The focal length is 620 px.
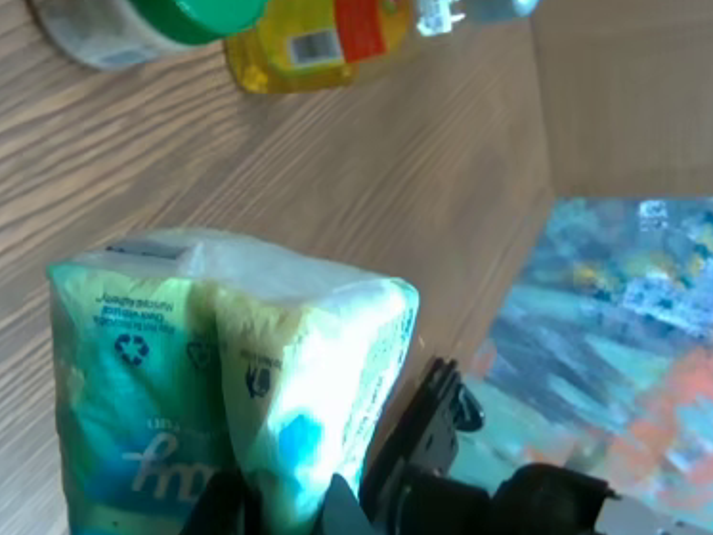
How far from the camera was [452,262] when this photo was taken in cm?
63.3

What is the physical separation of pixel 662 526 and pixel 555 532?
63 millimetres

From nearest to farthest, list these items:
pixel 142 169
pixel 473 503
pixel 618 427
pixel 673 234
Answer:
pixel 142 169
pixel 473 503
pixel 673 234
pixel 618 427

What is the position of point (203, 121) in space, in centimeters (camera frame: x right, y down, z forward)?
(-8.6, -8.2, 34.2)

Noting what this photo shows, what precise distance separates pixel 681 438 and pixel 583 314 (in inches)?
10.34

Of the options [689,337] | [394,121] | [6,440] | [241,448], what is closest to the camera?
[241,448]

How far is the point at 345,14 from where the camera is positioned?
310 millimetres

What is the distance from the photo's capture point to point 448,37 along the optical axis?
60.0cm

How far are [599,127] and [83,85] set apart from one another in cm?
71.2

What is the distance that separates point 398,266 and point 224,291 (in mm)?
457

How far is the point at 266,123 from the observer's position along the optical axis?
0.387 m

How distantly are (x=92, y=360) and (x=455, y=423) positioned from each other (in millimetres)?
579

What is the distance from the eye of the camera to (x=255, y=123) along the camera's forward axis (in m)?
0.378

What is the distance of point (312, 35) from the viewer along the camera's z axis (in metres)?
0.323

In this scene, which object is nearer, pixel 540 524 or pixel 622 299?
pixel 540 524

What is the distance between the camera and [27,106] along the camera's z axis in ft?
0.830

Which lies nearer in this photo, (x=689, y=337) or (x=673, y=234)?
(x=673, y=234)

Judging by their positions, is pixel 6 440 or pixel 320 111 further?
pixel 320 111

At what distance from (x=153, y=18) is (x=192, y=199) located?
0.125 metres

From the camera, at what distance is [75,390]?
9.1cm

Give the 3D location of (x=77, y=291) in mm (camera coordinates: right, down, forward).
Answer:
(-41, 3, 87)

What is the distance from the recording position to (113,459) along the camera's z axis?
93 millimetres

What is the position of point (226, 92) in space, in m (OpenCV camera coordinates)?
(-0.076, -0.101, 0.356)
